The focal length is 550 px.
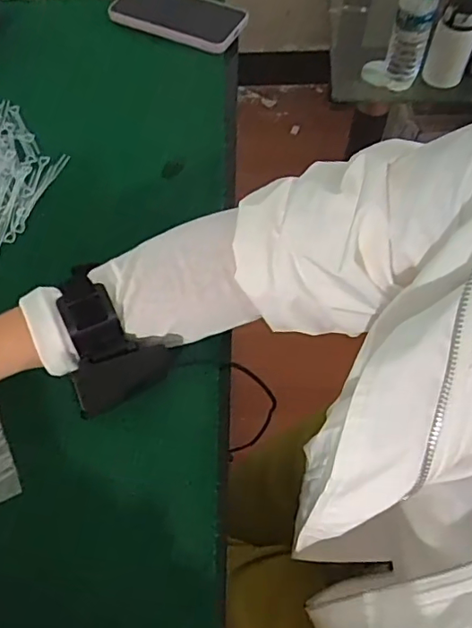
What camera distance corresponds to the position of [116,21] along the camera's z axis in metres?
0.642

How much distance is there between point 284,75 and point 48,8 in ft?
3.616

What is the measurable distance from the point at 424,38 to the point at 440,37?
0.088 feet

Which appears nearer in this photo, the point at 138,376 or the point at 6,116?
the point at 138,376

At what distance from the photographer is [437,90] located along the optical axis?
103.6cm

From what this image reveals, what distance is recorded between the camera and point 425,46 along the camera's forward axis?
3.241 ft

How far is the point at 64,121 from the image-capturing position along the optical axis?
0.742m

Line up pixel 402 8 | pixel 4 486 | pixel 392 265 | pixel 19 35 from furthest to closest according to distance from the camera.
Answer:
pixel 402 8, pixel 19 35, pixel 4 486, pixel 392 265

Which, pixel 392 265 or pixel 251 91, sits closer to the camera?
pixel 392 265

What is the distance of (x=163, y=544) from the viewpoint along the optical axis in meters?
0.369

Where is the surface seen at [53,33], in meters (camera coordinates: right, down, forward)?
(-0.222, -0.341, 0.662)

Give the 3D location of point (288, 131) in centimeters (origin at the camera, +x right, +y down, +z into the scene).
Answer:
(14.8, -51.5, 155.0)

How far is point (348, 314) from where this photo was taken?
394 mm

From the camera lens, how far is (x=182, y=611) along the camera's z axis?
0.348m

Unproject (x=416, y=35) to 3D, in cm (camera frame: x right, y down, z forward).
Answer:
(31.5, -48.8, 96.9)

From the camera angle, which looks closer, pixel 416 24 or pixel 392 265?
pixel 392 265

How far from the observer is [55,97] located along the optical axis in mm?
718

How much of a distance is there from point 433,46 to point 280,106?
645 mm

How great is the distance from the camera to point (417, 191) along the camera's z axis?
309mm

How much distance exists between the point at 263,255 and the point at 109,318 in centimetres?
11.7

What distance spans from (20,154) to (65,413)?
286mm

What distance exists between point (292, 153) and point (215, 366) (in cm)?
121.4

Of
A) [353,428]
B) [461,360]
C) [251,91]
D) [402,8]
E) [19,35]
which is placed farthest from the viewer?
[251,91]
